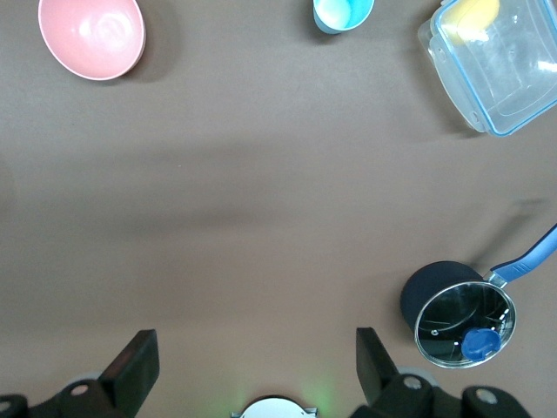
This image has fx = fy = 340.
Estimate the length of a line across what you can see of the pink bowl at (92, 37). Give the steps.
Actual span ≈ 12.7 cm
Edges: (44, 40), (144, 40)
Apparent span = 144 − 44 = 100 px
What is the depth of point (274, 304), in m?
0.633
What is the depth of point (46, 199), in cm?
56.8
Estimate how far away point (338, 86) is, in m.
0.523
